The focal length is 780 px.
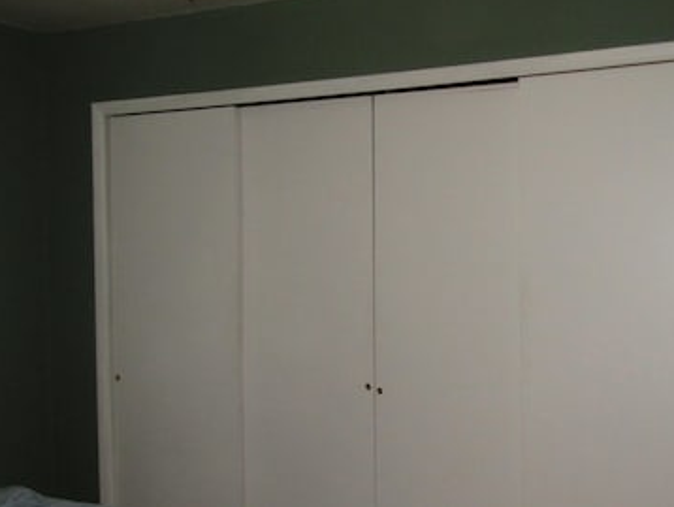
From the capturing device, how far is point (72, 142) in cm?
389

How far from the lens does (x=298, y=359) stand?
3.27 m

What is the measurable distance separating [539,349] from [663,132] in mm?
873

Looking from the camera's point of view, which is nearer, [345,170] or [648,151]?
[648,151]

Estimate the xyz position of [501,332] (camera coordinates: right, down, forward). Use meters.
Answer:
(0.62, 0.30, 2.86)

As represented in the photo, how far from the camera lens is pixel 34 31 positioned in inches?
156

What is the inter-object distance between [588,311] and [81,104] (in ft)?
8.45

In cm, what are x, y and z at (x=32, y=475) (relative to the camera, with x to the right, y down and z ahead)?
(-144, 107, 382)

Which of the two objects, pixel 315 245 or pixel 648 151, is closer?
pixel 648 151

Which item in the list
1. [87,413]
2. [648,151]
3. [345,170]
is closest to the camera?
[648,151]

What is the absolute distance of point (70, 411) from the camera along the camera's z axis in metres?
3.85

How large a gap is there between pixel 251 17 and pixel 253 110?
1.28 feet

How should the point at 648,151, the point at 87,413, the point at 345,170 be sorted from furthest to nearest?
the point at 87,413, the point at 345,170, the point at 648,151

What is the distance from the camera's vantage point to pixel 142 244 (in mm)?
3659

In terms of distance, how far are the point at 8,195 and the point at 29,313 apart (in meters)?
0.57

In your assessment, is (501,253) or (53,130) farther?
(53,130)

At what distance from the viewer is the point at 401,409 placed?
304cm

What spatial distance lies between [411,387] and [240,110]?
141cm

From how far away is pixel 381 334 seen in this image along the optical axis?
309cm

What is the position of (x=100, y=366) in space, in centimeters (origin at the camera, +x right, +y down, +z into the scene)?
(-110, 53, 373)

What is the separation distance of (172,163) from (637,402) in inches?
87.9

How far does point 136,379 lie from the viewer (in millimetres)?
3655

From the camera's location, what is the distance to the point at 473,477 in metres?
2.90
